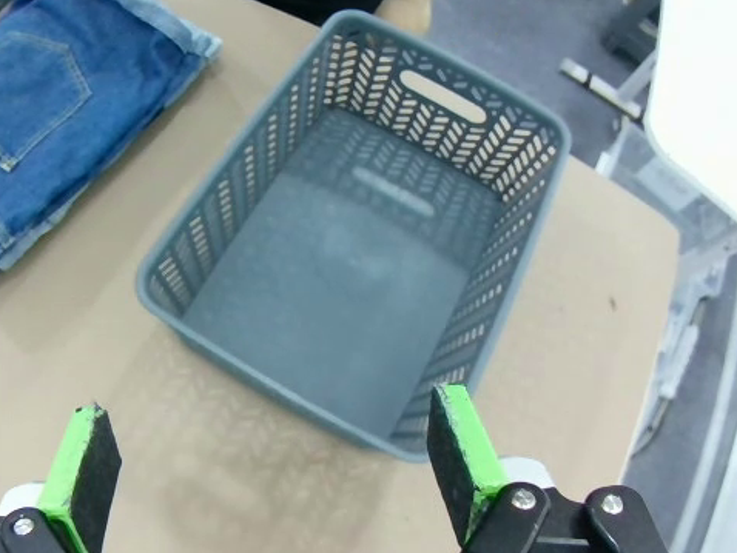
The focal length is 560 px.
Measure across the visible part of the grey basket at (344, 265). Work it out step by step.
Real size ≈ 22.1 cm
Edge pixels: (232, 150), (508, 310)
Size in pixels = √((508 − 232)² + (310 − 150)²) = 319 px
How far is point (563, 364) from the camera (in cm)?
48.1
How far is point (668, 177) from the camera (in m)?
1.547
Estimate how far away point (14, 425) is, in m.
0.420
